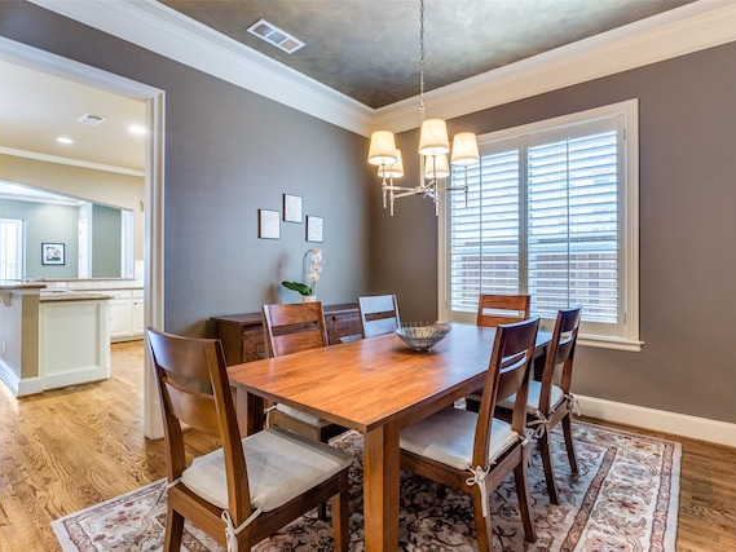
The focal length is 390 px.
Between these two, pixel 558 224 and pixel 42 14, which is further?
pixel 558 224

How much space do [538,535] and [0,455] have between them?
3191 mm

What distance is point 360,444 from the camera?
8.75 ft

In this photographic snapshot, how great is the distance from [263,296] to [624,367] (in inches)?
118

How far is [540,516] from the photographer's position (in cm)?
181

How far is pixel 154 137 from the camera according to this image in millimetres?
2784

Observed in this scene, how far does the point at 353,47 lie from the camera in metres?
3.06

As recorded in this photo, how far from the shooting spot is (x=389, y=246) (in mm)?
4423

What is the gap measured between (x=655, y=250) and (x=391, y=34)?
2517mm

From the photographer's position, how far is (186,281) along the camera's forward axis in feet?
9.70

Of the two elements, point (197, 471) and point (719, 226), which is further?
point (719, 226)

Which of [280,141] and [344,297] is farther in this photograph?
[344,297]

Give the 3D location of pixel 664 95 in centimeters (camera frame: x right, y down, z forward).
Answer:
(215, -131, 274)

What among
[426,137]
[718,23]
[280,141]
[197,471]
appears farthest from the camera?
[280,141]

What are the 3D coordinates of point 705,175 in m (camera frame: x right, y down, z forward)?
(2.33, -0.69, 2.59)

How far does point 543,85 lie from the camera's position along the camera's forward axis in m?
3.25

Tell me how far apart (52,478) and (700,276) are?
4265 millimetres

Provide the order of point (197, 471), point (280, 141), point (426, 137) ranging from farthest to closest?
point (280, 141) > point (426, 137) > point (197, 471)

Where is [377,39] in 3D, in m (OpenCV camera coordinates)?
(0.07, -1.79, 2.94)

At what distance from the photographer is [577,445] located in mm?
2577

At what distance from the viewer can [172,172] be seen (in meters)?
2.87

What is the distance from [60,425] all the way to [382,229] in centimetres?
335

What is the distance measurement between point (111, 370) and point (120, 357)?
797 mm
